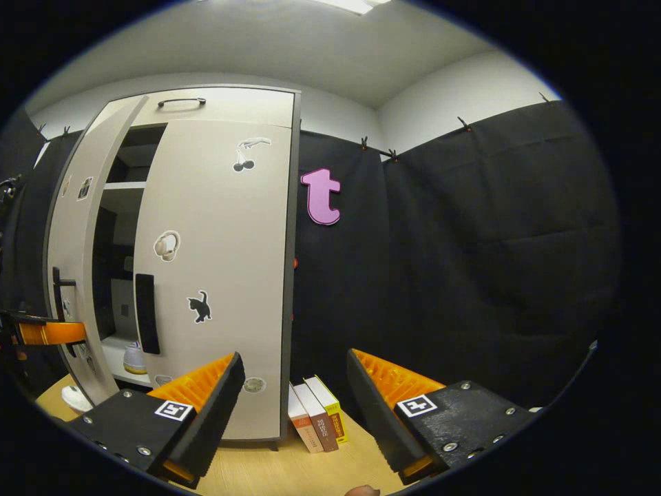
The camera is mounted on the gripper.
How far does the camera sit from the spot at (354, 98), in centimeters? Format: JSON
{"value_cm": 174.6}
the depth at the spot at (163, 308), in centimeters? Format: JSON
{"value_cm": 25.2}
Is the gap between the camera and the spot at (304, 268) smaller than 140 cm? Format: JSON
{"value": true}
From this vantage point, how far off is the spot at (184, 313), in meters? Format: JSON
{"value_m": 0.265}
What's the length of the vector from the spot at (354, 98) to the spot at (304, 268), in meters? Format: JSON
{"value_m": 2.056}
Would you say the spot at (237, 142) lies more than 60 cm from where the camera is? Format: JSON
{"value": false}
